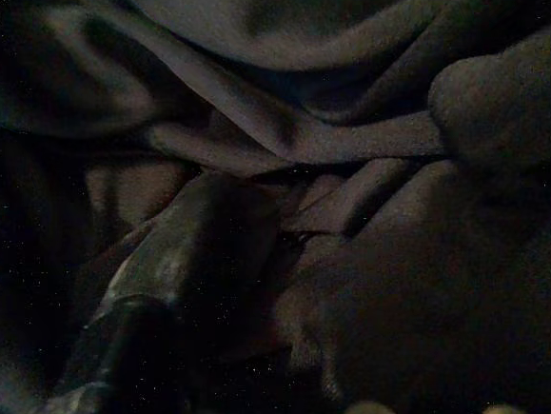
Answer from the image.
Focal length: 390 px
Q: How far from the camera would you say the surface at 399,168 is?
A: 8.8 cm.
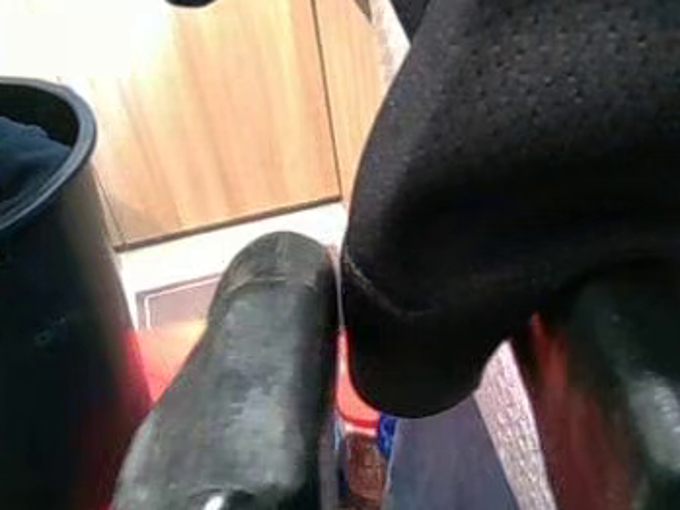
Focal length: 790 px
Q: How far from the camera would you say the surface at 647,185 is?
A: 6.4 cm.
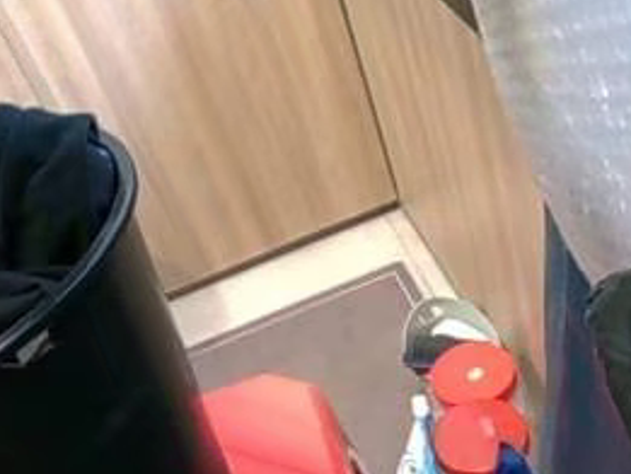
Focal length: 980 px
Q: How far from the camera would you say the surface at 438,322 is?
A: 133.1 cm.
